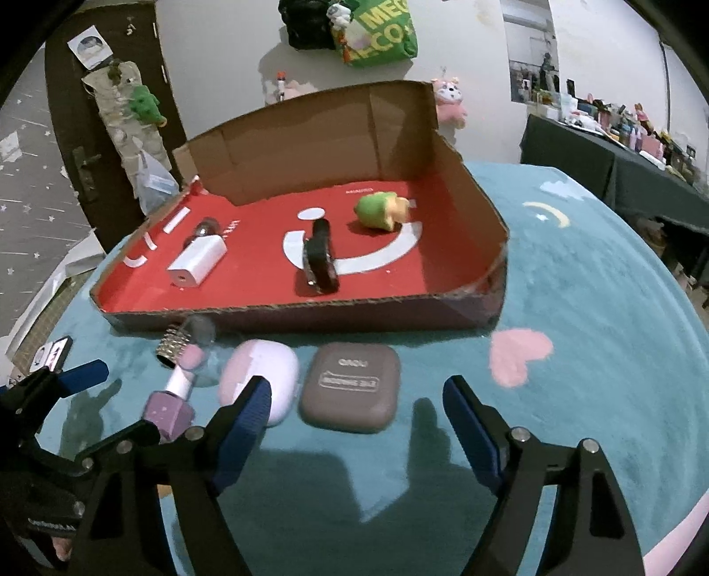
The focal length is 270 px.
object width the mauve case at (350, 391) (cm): 4.8
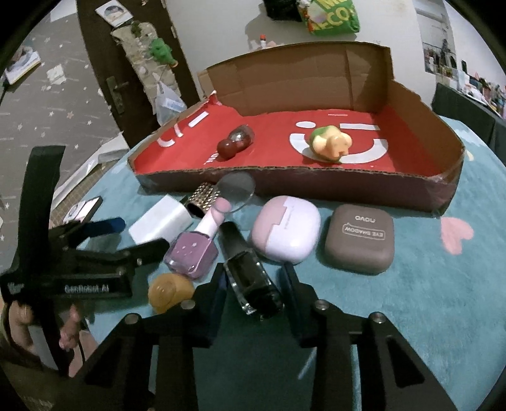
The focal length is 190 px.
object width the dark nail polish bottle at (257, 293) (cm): 2.1
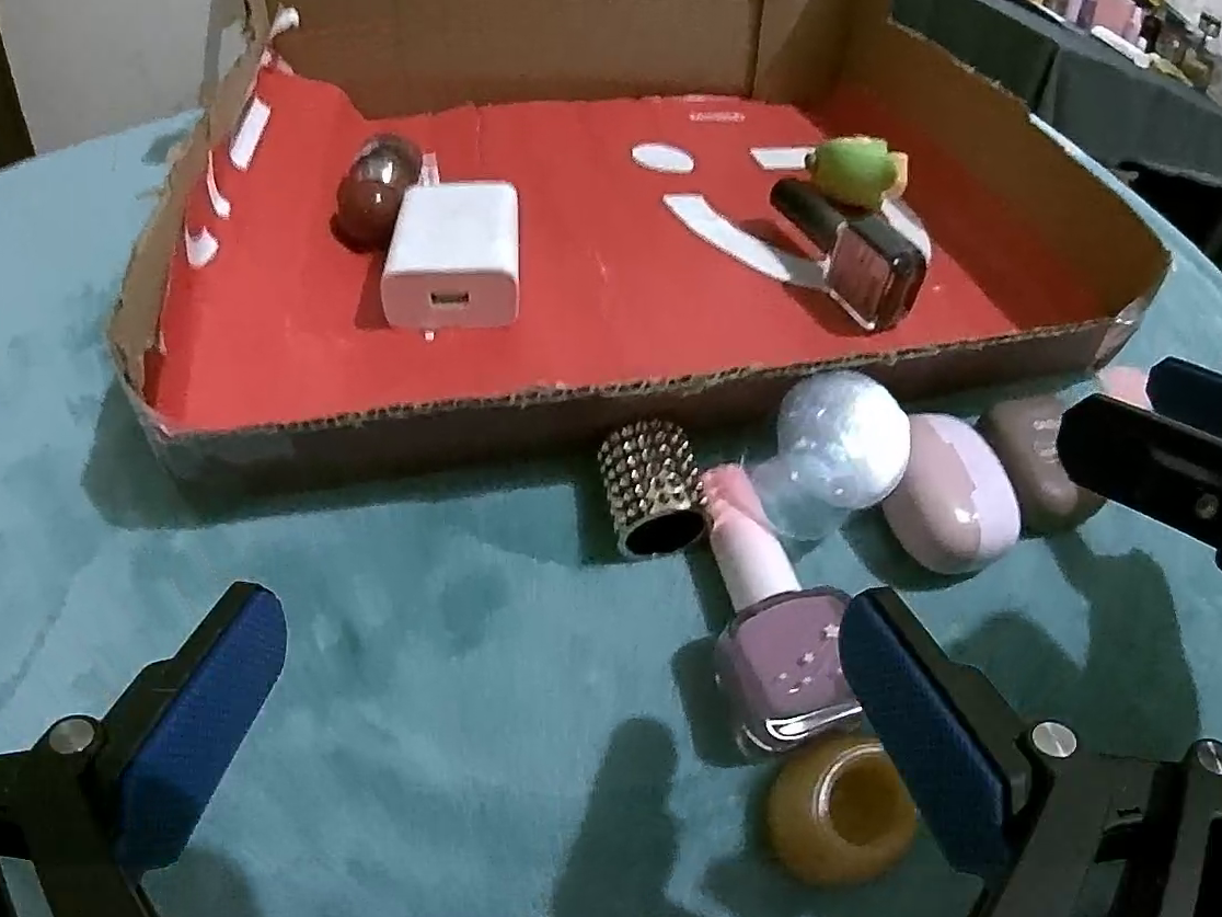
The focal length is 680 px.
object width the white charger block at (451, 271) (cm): 4.4
